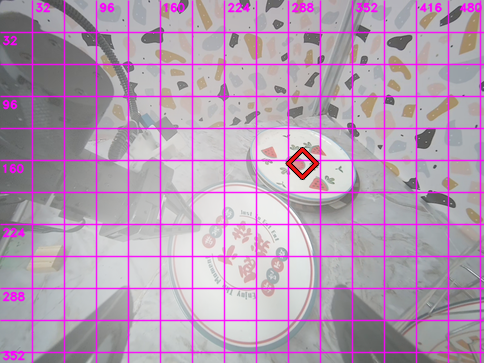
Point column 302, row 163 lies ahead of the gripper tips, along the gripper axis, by 32 centimeters.
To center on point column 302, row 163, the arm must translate right.
